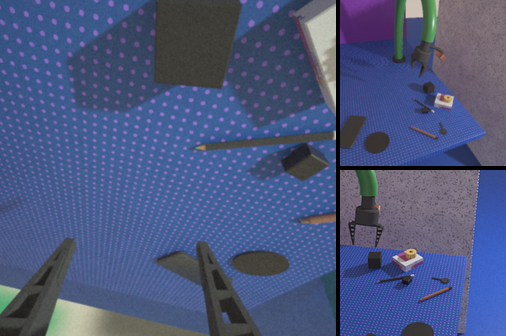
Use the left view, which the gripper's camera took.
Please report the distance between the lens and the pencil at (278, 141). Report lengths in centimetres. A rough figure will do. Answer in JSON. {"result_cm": 20}
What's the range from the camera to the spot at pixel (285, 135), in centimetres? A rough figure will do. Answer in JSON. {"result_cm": 21}
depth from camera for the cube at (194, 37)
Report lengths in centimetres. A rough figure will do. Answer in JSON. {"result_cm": 12}
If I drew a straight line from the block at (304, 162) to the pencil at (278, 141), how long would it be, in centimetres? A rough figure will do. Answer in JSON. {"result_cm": 3}
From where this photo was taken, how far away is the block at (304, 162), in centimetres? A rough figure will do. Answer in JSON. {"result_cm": 20}
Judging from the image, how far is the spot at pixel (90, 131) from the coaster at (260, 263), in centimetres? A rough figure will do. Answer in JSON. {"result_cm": 33}
